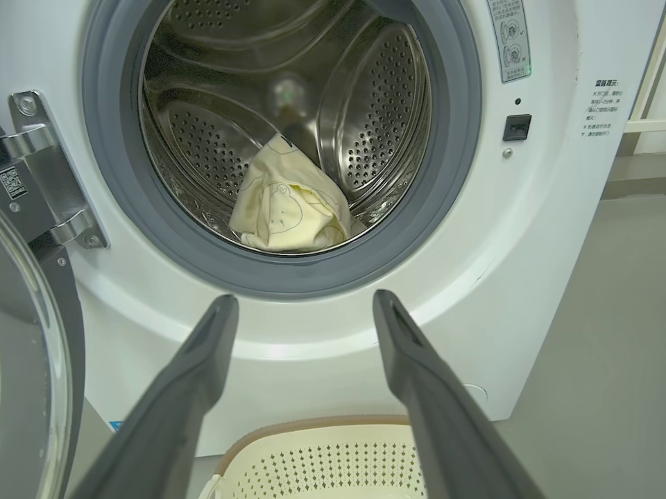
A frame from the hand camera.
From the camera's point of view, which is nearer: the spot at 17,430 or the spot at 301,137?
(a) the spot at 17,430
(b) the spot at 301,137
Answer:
(a)
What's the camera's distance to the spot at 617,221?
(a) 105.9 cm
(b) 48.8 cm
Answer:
(a)
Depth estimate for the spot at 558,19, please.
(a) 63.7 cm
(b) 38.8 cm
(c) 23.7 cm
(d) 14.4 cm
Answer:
(c)
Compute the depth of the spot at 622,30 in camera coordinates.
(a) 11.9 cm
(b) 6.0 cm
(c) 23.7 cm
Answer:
(c)
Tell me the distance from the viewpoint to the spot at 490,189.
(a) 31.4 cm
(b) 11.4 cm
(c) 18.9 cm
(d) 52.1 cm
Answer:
(a)
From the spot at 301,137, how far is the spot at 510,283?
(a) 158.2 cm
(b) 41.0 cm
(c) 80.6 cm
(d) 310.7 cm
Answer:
(b)
